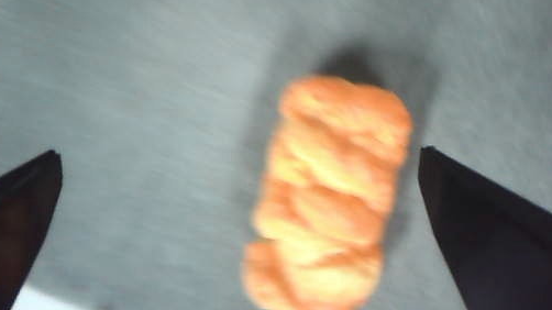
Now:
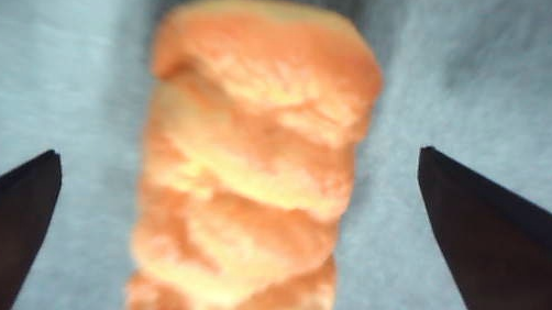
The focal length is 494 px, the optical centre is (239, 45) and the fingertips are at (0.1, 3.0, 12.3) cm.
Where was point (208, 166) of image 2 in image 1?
[309, 164]
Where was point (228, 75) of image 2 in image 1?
[324, 110]
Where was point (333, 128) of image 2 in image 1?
[382, 147]
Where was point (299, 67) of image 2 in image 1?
[364, 109]
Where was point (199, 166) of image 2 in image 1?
[303, 164]
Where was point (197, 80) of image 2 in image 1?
[306, 113]
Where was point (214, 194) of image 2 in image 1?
[311, 182]
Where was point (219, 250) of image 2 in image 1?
[309, 214]
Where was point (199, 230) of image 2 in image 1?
[299, 202]
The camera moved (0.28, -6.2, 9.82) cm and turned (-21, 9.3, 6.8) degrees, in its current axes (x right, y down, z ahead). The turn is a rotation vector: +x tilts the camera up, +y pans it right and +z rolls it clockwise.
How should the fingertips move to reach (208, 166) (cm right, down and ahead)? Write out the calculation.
Same point in image 1: (309, 164)
Lens distortion: small
Corrected for the turn = (309, 164) rotated by (21, -9.3, -6.8) degrees = (230, -24)
Shift in y = -24 − 166 = -190 px
Pixels from centre = -24 − 45 = -69 px
Depth = (focal length × move down − pixels from centre × move ahead) / shift = (494 × (-6.2) − (-69) × 9.82) / (-190) = (-3062.8 − (-677.58)) / (-190) = -2385.22 / (-190) = 12.6 cm
Right of the camera = (x − centre x) × depth / focal length = (208 − 239) × 12.6 / 494 = -0.8 cm
Down from the camera = (y − centre y) × depth / focal length = (166 − 45) × 12.6 / 494 = 3.1 cm
From the fingertips = (right, down, depth) − fingertips = (-0.8, 3.1, 12.6) − (0.1, 3.0, 12.3) = (-0.9, 0.1, 0.3) cm
Is that point where the fingertips would close? yes
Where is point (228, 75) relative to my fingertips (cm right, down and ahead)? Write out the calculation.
Same point in image 1: (324, 110)
Lens distortion: small
Corrected for the turn = (324, 110) rotated by (21, -9.3, -6.8) degrees = (239, -79)
Shift in y = -79 − 75 = -154 px
Pixels from centre = -79 − 45 = -124 px
Depth = (focal length × move down − pixels from centre × move ahead) / shift = (494 × (-6.2) − (-124) × 9.82) / (-154) = (-3062.8 − (-1217.68)) / (-154) = -1845.12 / (-154) = 12.0 cm
Right of the camera = (x − centre x) × depth / focal length = (228 − 239) × 12.0 / 494 = -0.3 cm
Down from the camera = (y − centre y) × depth / focal length = (75 − 45) × 12.0 / 494 = 0.7 cm
From the fingertips = (right, down, depth) − fingertips = (-0.3, 0.7, 12.0) − (0.1, 3.0, 12.3) = (-0.4, -2.3, -0.3) cm
Is that point where the fingertips would close? no
